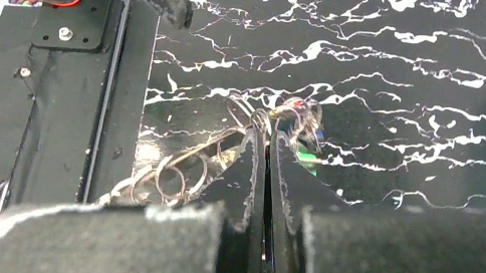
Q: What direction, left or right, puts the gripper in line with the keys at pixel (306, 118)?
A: right
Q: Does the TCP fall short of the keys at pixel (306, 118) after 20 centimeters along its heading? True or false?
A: false
